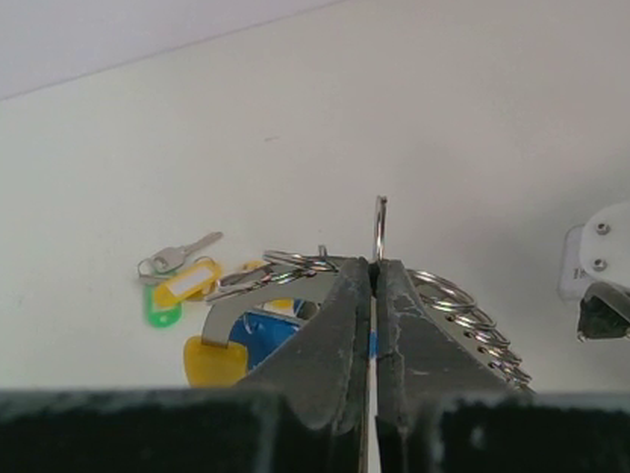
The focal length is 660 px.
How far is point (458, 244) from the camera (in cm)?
46.1
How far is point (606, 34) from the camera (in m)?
0.637
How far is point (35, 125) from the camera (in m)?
0.570
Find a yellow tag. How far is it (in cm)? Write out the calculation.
Pixel: (193, 278)
Opposite edges: (154, 301), (219, 265)
Size in pixels = sqrt((219 - 154)^2 + (301 - 265)^2) = 74 px
Physical size ≈ 4.8 cm
Distance from the camera = focal length * physical size / size in pixels = 660 * 4.8 / 74 = 42.8 cm
